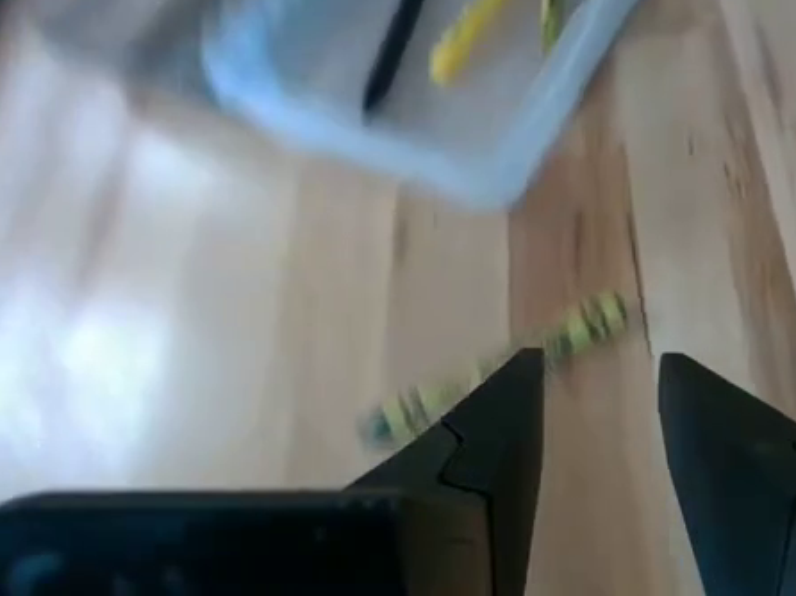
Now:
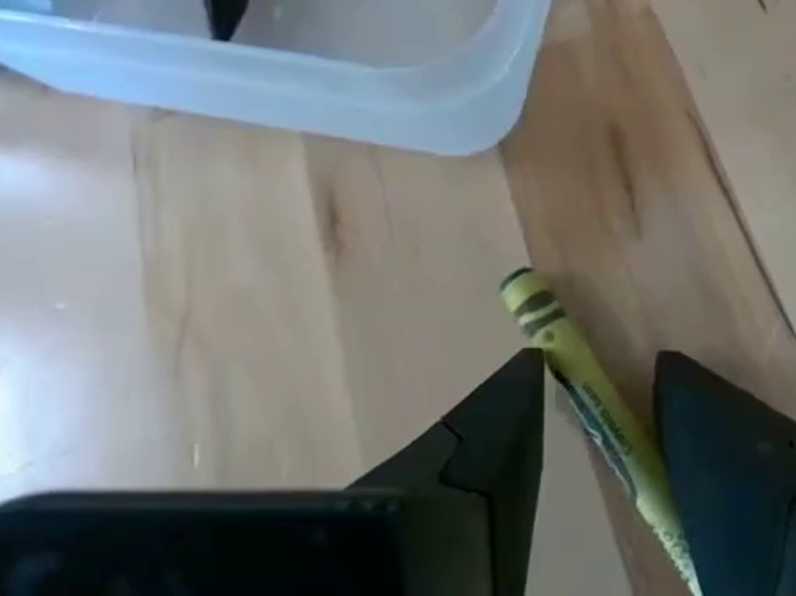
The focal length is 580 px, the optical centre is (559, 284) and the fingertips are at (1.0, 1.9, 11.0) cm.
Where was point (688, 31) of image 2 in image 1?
[641, 163]
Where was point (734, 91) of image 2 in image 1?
[659, 203]
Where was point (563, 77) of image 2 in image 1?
[556, 178]
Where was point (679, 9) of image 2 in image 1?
[639, 151]
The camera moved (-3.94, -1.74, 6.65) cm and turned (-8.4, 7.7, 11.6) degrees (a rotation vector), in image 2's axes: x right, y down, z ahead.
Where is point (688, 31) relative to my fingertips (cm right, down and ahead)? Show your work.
Same point in image 1: (641, 163)
Lens distortion: small
Without the rotation = (641, 163) rotated by (8.4, -7.7, -11.6) degrees = (529, 66)
Parallax in x = 529 - 688 = -159 px
Pixels from centre = 529 - 559 = -30 px
Depth = (focal length * move right - pixels from centre * move ahead) / parallax = (580 * (-3.94) - (-30) * 6.65) / (-159) = (-2285.2 - (-199.5)) / (-159) = -2085.7 / (-159) = 13.1 cm
Right of the camera = (x - centre x) * depth / focal length = (688 - 559) * 13.1 / 580 = 2.9 cm
Down from the camera = (y - centre y) * depth / focal length = (31 - 284) * 13.1 / 580 = -5.7 cm
From the fingertips = (right, down, depth) - fingertips = (2.9, -5.7, 13.1) - (1.0, 1.9, 11.0) = (1.9, -7.6, 2.1) cm
Between the fingers? no
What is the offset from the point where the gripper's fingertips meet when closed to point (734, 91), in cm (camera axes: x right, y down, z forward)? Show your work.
Same point in image 1: (659, 203)
Lens distortion: small
Without the rotation = (659, 203) rotated by (8.4, -7.7, -11.6) degrees = (555, 105)
Parallax in x = 555 - 734 = -179 px
Pixels from centre = 555 - 559 = -4 px
Depth = (focal length * move right - pixels from centre * move ahead) / parallax = (580 * (-3.94) - (-4) * 6.65) / (-179) = (-2285.2 - (-26.6)) / (-179) = -2258.6 / (-179) = 12.6 cm
Right of the camera = (x - centre x) * depth / focal length = (734 - 559) * 12.6 / 580 = 3.8 cm
Down from the camera = (y - centre y) * depth / focal length = (91 - 284) * 12.6 / 580 = -4.2 cm
From the fingertips = (right, down, depth) - fingertips = (3.8, -4.2, 12.6) - (1.0, 1.9, 11.0) = (2.8, -6.1, 1.6) cm
Between the fingers? no
